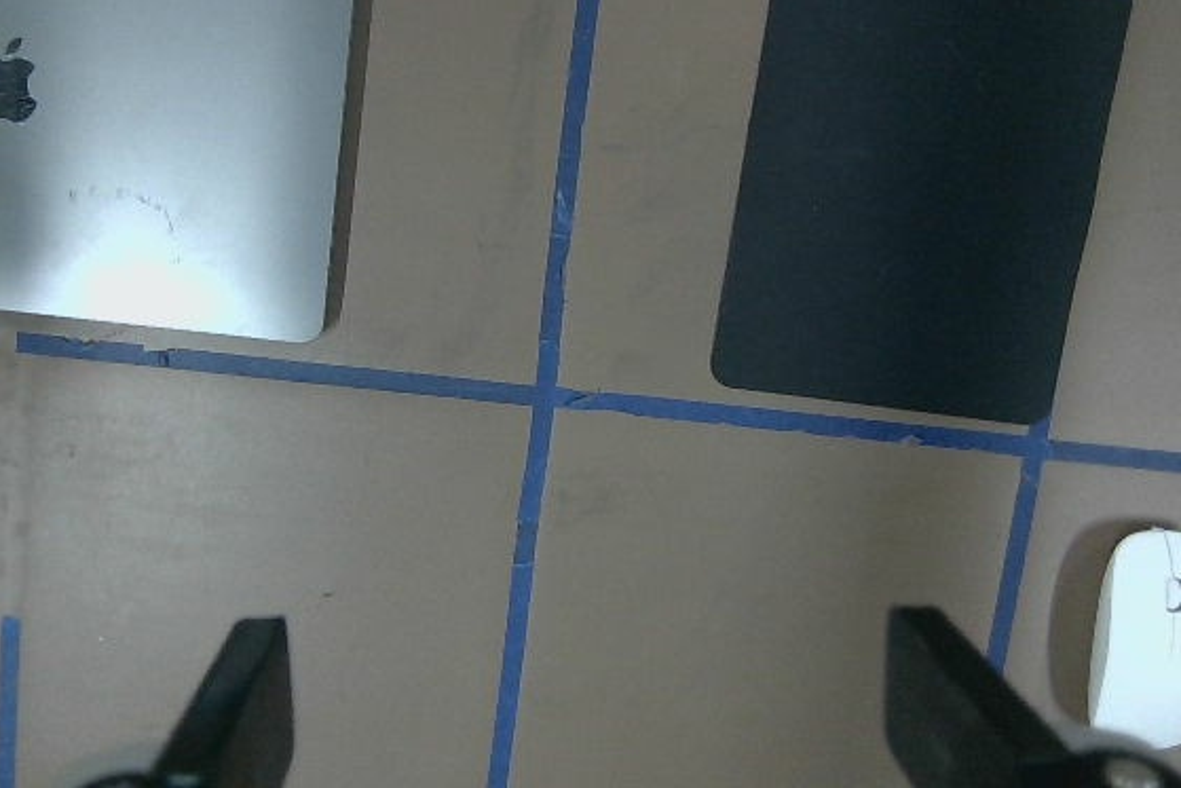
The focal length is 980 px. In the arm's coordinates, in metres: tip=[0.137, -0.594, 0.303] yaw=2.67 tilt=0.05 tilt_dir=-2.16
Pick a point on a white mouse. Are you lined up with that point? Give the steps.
White mouse: at (1135, 649)
Where the gripper would land: (533, 365)
Offset right in the image ≈ 0.292 m
Offset up in the image ≈ -0.146 m
Image right, in the arm's axes = (cos(yaw), sin(yaw)) = (cos(2.67), sin(2.67)) = (-0.891, 0.454)
Image up, in the arm's axes = (-sin(yaw), cos(yaw)) = (-0.454, -0.891)
Move = offset right × image right + offset up × image up = 0.292 × (-0.891, 0.454) + (-0.146) × (-0.454, -0.891) = (-0.194, 0.263) m
New position = tip + move = (0.137, -0.594) + (-0.194, 0.263) = (-0.057, -0.331) m
Length of the move = √((-0.194)² + 0.263²) = 0.327 m
Lined up (within 0.02 m)? 0.327 ≥ 0.02, so no
